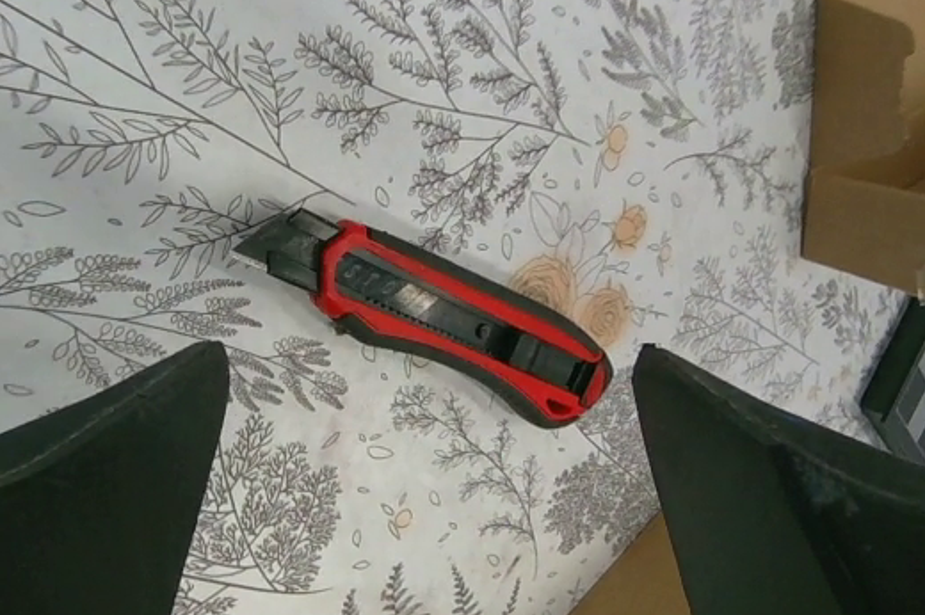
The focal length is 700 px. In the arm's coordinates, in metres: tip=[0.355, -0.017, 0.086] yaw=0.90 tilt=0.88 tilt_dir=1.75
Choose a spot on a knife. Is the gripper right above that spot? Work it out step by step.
Knife: pixel (443, 317)
Spot straight below the gripper: (304, 300)
Gap right in the image ≈ 0.046 m
Gap up in the image ≈ -0.012 m
Image right, in the arm's axes = (cos(yaw), sin(yaw)) = (cos(0.90), sin(0.90)) = (0.622, 0.783)
Image up, in the arm's axes = (-sin(yaw), cos(yaw)) = (-0.783, 0.622)
Move = gap right · image right + gap up · image up = 0.046 · (0.622, 0.783) + (-0.012) · (-0.783, 0.622) = (0.038, 0.029) m
Goal = tip + move = (0.355, -0.017) + (0.038, 0.029) = (0.393, 0.012) m
Distance to move = √(0.038² + 0.029²) = 0.048 m
Lined up (within 0.02 m)? 0.048 ≥ 0.02, so no
